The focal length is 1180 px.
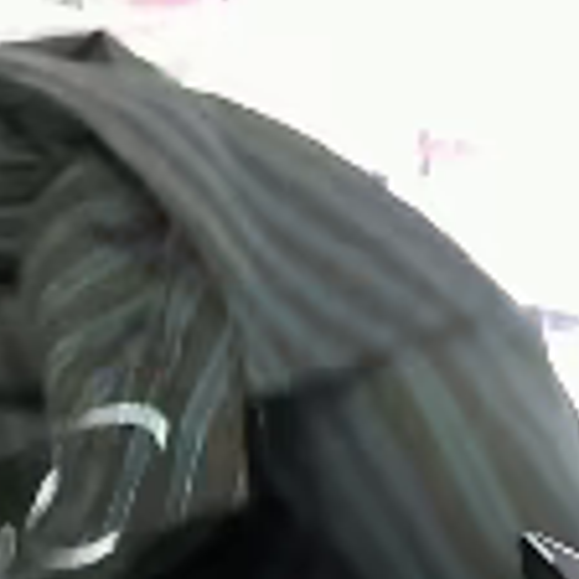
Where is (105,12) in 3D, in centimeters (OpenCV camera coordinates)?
(-4.5, -6.7, 29.6)

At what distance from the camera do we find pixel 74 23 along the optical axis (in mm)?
300

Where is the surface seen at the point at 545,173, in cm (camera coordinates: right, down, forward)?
(5.3, -2.4, 25.1)

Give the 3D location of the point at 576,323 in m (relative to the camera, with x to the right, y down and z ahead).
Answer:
(0.058, 0.007, 0.244)

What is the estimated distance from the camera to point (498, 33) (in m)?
0.260

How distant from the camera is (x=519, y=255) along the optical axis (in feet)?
0.820

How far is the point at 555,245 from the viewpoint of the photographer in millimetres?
248

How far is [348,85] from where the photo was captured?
0.885 feet

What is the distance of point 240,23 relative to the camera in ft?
0.926

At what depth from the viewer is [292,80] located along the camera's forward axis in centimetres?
27.5

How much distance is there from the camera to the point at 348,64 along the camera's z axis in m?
0.271

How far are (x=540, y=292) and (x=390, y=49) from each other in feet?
0.210

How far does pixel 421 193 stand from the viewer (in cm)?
26.0
